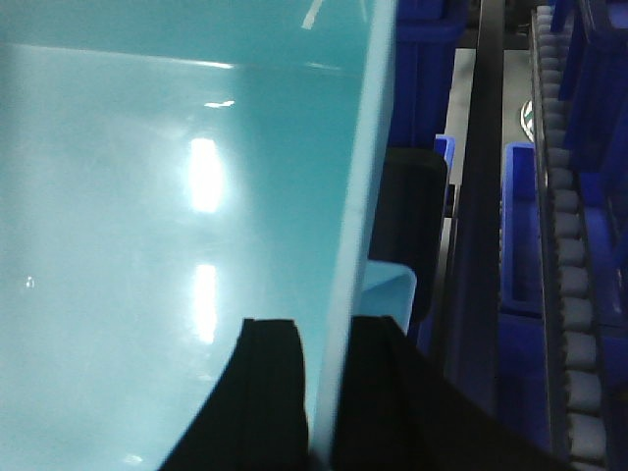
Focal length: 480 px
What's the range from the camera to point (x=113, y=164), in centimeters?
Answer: ~22.2 centimeters
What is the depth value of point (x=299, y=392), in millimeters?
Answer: ~85 millimeters
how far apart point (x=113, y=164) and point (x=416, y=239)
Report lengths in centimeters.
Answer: ~33.2 centimeters
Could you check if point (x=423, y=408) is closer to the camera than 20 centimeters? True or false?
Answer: true
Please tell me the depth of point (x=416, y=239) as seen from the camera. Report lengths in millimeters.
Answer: ~488 millimeters
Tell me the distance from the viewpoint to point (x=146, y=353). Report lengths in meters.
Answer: ~0.213 meters
